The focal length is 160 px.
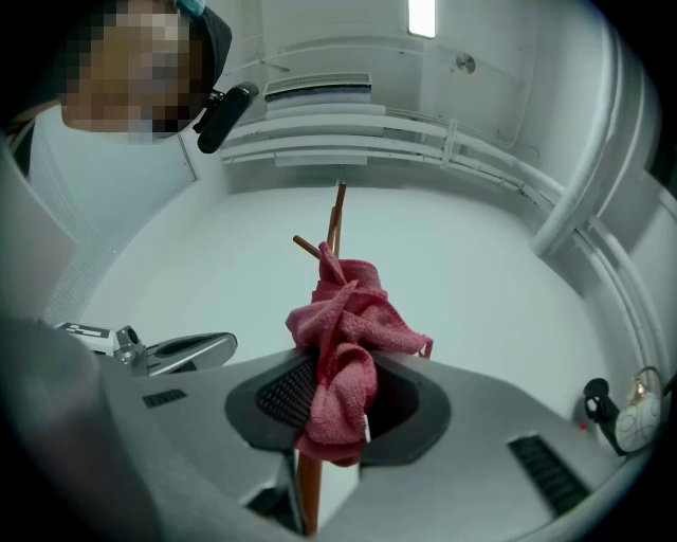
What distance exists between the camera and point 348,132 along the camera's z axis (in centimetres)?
87.0

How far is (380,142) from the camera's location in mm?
860

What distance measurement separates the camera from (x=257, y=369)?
62 millimetres

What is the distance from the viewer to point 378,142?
86.1 cm

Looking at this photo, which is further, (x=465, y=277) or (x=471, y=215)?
(x=471, y=215)

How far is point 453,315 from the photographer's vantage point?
19.24 inches

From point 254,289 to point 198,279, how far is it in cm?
31.6

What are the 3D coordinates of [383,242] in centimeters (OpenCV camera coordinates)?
(19.1, -13.4, 69.9)

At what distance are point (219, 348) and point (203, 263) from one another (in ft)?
2.45

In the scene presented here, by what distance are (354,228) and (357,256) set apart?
18.7cm

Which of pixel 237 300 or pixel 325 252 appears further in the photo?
pixel 237 300

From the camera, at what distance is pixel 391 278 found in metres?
0.59

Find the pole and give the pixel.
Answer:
(336, 224)

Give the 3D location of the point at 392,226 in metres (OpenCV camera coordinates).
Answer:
(0.262, -0.236, 0.768)

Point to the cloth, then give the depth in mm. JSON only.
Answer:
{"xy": [344, 355], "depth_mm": 86}

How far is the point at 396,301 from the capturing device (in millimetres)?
533

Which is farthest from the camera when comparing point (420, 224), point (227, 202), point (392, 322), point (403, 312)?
point (227, 202)

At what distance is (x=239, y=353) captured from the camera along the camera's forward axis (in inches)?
16.81

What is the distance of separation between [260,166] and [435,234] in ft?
4.68
